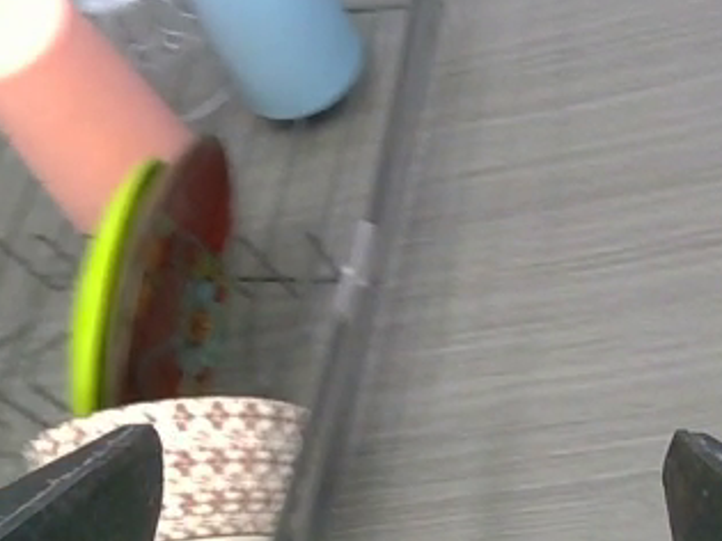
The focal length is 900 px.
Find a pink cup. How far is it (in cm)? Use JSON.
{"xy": [79, 113], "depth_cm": 42.4}
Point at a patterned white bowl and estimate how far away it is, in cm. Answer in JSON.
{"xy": [230, 450], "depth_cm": 32.0}
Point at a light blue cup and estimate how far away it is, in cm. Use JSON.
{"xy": [276, 21], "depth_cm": 46.2}
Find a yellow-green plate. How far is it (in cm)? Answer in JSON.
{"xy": [104, 262], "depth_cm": 34.5}
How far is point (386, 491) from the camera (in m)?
0.42
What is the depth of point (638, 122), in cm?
48.2
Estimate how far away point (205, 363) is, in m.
0.42
